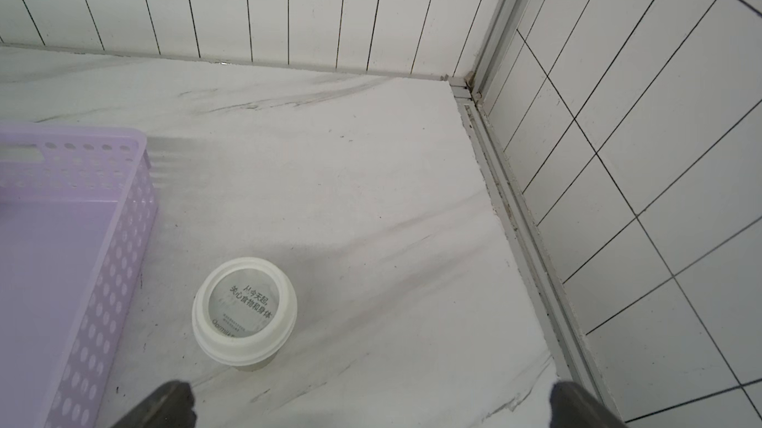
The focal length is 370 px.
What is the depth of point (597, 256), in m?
0.409
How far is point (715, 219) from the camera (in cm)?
29.3
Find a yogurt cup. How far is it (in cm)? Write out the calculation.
Pixel: (244, 313)
Edge pixels: (203, 283), (284, 341)
Span in the image = √((284 - 203)² + (341 - 283)²) = 100 px
Physical span ≈ 7.0 cm
Depth = focal length · physical span / span in the image = 370 · 7.0 / 100 = 25.9 cm
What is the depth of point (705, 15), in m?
0.302
